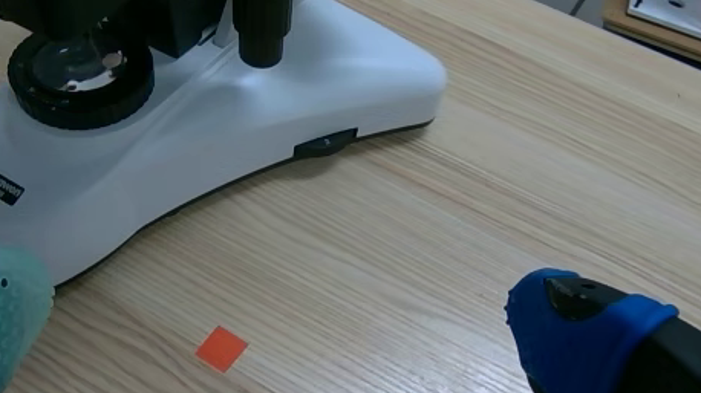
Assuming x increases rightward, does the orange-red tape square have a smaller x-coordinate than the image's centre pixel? yes
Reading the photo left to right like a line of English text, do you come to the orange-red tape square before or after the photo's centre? before
